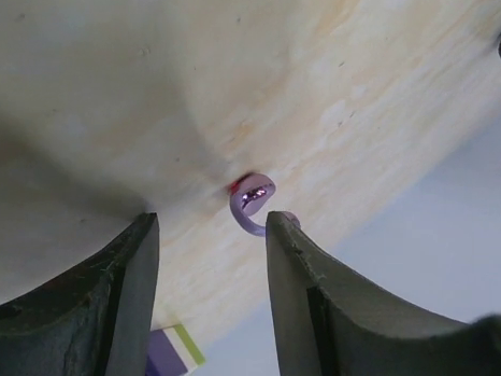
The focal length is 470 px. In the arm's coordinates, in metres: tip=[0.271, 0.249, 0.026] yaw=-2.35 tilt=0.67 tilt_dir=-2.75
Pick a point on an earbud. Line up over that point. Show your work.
Earbud: pixel (253, 198)
Where the gripper would land: (189, 190)
Gap right in the image ≈ 0.022 m
Gap up in the image ≈ -0.024 m
Image right, in the arm's axes = (cos(yaw), sin(yaw)) = (cos(-2.35), sin(-2.35)) = (-0.703, -0.711)
Image up, in the arm's axes = (-sin(yaw), cos(yaw)) = (0.711, -0.703)
Move = gap right × image right + gap up × image up = 0.022 × (-0.703, -0.711) + (-0.024) × (0.711, -0.703) = (-0.033, 0.001) m
Target = tip + move = (0.271, 0.249) + (-0.033, 0.001) = (0.238, 0.250) m
Distance to move = √((-0.033)² + 0.001²) = 0.033 m
Lined up already (within 0.02 m)? 0.033 ≥ 0.02, so no
